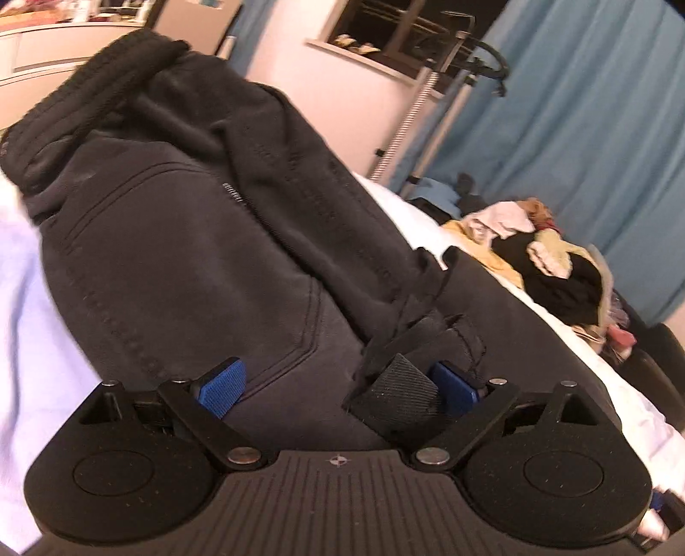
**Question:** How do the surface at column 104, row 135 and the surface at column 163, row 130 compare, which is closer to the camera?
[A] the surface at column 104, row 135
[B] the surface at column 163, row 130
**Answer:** A

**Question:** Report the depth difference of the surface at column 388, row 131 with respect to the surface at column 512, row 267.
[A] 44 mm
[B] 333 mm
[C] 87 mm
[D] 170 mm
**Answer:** B

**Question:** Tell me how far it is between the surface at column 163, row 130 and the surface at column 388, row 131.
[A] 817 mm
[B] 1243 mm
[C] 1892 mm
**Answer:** B

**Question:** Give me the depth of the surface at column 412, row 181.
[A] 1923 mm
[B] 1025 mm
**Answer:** B

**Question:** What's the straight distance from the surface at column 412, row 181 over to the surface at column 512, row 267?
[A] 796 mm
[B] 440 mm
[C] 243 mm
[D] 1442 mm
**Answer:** B

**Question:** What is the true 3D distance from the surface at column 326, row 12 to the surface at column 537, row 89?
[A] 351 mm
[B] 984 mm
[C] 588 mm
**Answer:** B

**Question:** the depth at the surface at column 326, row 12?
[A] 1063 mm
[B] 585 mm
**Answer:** A

